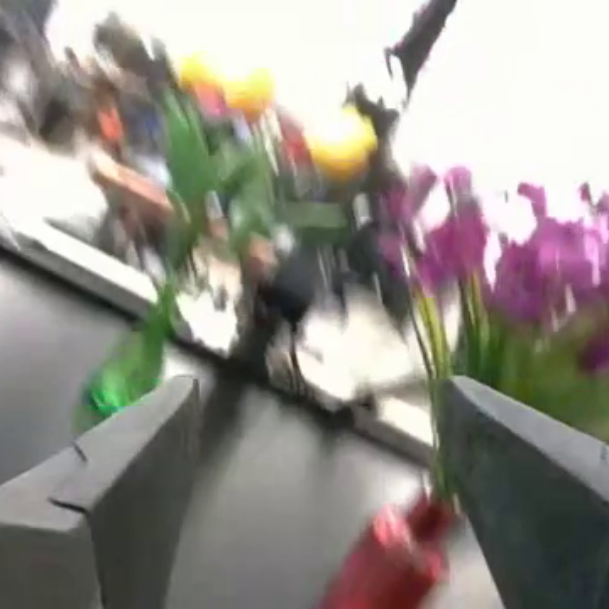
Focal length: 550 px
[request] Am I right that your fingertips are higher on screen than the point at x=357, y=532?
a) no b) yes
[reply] b) yes
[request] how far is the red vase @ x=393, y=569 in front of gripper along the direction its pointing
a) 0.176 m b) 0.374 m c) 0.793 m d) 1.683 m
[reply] a) 0.176 m
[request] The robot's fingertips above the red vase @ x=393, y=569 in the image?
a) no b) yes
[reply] b) yes
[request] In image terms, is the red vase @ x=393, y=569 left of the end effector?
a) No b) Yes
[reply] a) No
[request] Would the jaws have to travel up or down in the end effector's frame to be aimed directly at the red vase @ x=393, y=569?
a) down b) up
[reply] a) down
